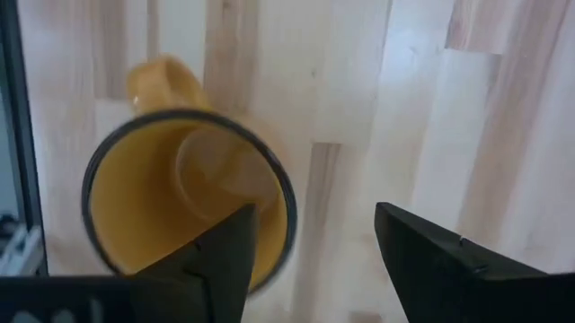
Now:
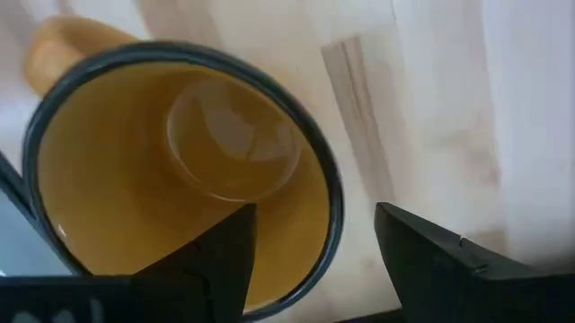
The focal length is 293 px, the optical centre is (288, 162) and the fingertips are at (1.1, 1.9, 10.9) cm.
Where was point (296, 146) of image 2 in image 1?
[271, 192]
